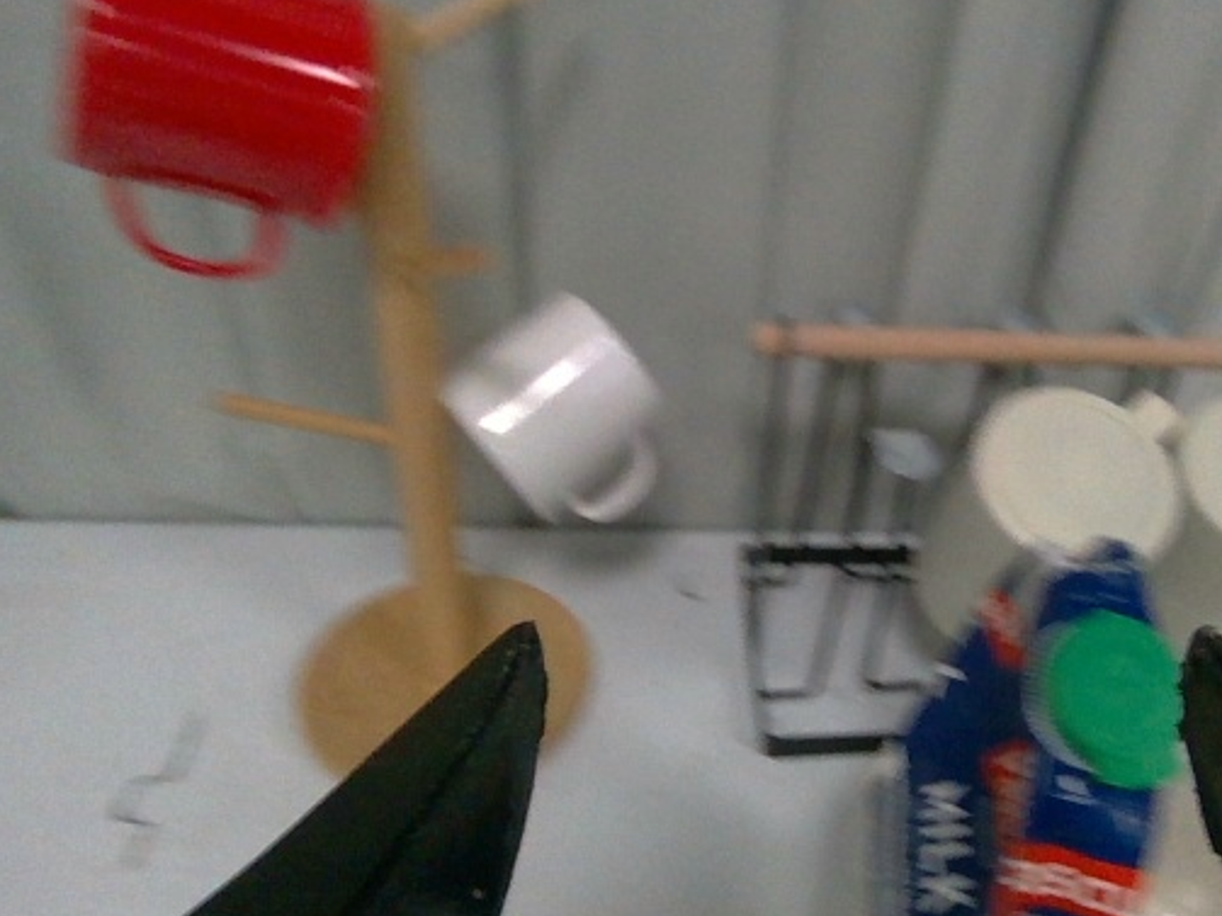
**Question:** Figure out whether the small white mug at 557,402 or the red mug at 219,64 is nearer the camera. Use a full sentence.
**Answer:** Of the red mug at 219,64 and the small white mug at 557,402, the camera is closer to the red mug.

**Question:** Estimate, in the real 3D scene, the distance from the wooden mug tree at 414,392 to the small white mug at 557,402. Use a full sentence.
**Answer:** The distance from the wooden mug tree to the small white mug at 557,402 is 2.0 in.

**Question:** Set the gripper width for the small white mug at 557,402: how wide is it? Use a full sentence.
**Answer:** In reality, the small white mug at 557,402 is 2.7 in wide.

